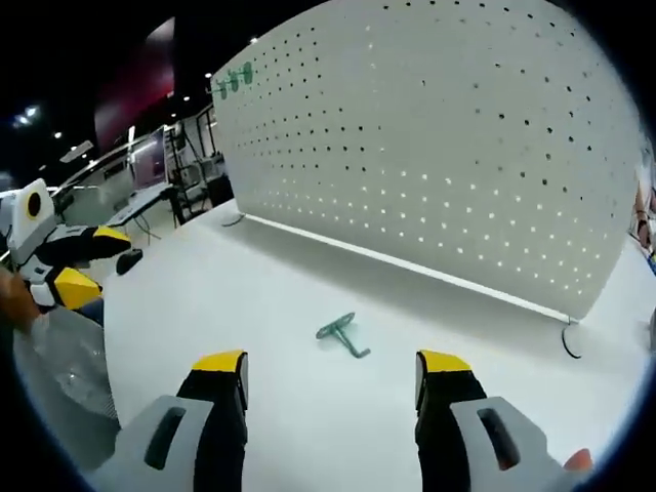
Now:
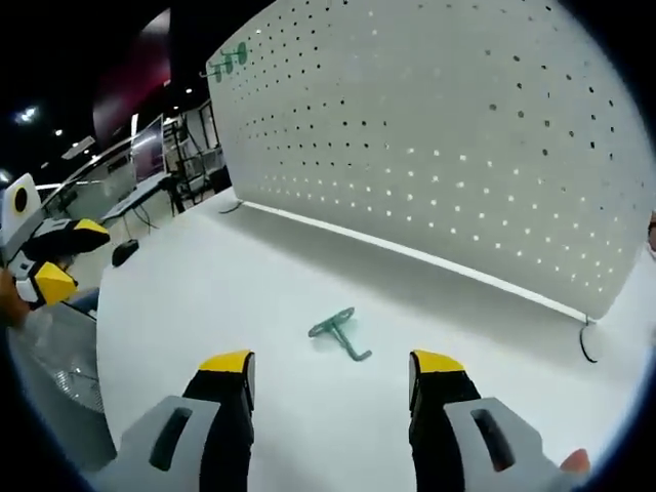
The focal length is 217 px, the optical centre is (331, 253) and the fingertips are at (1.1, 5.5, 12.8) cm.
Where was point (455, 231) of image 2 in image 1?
[442, 245]
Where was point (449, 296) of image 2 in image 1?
[439, 303]
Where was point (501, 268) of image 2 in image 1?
[486, 276]
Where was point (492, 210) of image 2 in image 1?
[477, 225]
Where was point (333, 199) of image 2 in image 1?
[333, 215]
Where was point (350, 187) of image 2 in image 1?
[348, 205]
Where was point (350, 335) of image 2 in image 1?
[352, 337]
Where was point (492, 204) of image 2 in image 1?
[477, 220]
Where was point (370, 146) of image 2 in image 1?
[367, 168]
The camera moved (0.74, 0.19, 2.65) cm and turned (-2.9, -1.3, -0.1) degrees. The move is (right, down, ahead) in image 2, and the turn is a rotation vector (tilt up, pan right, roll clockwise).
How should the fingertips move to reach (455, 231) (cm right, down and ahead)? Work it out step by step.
Same point in image 1: (442, 245)
Lens distortion: too large to triangulate
Depth ~ 19.6 cm
Right of the camera ~ 12.7 cm
Down from the camera ~ -2.3 cm
Offset = (right, down, depth) - fingertips = (12.7, -2.3, 19.6) - (1.1, 5.5, 12.8) = (11.6, -7.8, 6.8) cm
If I closed now, would that point be between the fingertips? no
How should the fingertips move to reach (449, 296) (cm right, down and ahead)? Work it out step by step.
Same point in image 1: (439, 303)
Lens distortion: too large to triangulate
Depth ~ 19.1 cm
Right of the camera ~ 11.8 cm
Down from the camera ~ 4.3 cm
Offset = (right, down, depth) - fingertips = (11.8, 4.3, 19.1) - (1.1, 5.5, 12.8) = (10.7, -1.2, 6.3) cm
If I closed now, would that point be between the fingertips? no
